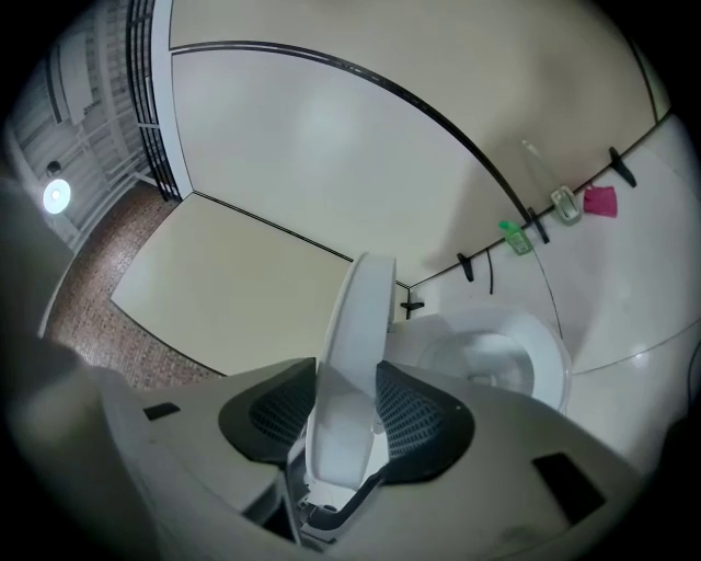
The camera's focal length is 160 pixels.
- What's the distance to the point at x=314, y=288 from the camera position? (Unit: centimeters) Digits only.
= 95.3
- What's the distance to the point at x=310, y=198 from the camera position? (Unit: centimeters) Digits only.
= 76.4
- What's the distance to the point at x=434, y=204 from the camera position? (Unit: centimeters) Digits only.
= 60.3
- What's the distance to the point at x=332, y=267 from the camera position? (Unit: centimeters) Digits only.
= 105.1
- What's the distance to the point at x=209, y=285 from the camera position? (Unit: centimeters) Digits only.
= 71.3
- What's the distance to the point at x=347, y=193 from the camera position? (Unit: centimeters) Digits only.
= 68.7
